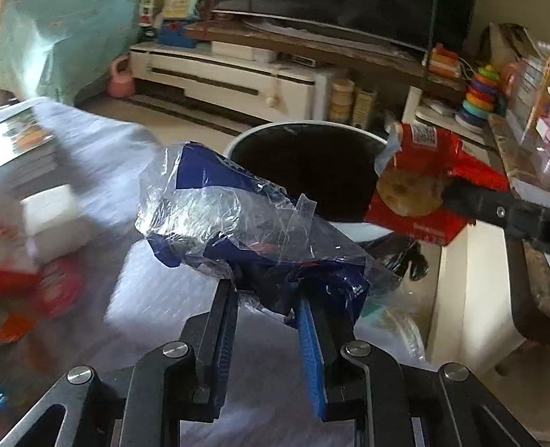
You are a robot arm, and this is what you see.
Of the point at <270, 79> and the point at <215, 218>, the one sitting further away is the point at <270, 79>.
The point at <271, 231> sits 11.0 cm from the camera.
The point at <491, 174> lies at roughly 16.6 cm from the camera.
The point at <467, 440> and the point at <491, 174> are 17.0 cm apart.
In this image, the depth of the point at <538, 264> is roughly 32.4 cm.
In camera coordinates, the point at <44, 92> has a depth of 137.0 cm.
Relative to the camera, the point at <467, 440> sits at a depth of 4.6 cm.
